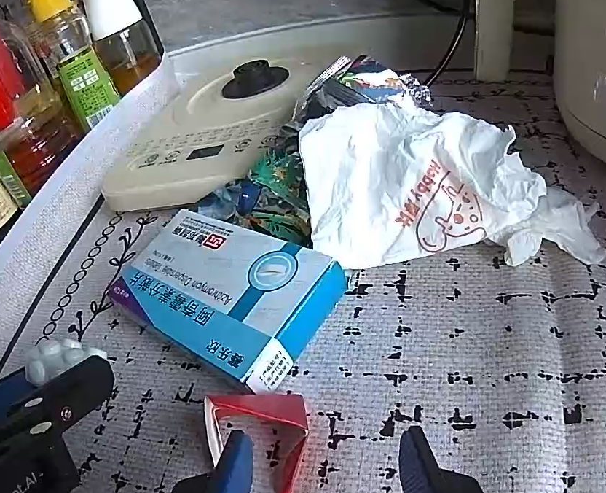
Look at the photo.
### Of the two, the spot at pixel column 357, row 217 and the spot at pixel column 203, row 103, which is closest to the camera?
spot at pixel column 357, row 217

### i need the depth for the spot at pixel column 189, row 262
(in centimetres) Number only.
20.8

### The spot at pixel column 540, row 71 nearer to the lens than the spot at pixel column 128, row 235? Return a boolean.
false

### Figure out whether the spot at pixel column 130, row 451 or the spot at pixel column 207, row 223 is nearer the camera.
spot at pixel column 130, row 451

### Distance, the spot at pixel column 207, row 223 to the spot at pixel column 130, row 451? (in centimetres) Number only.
11.6

